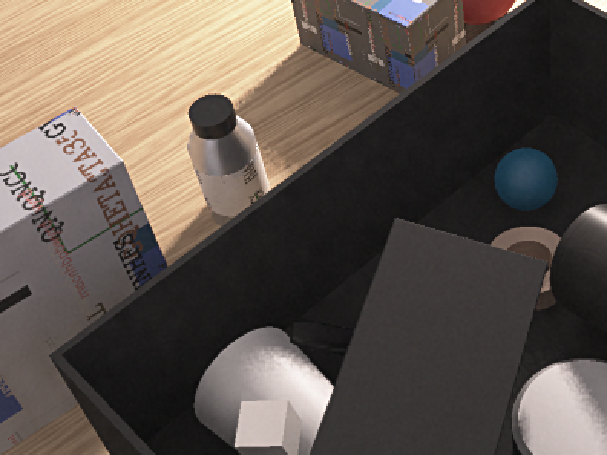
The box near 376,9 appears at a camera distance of 85.1 cm.
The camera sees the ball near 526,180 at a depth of 77.1 cm.
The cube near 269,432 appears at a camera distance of 62.1 cm.
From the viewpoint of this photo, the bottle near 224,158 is 78.6 cm away.
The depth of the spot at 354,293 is 78.2 cm.
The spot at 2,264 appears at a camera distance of 65.9 cm.
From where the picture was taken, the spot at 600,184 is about 80.5 cm away.
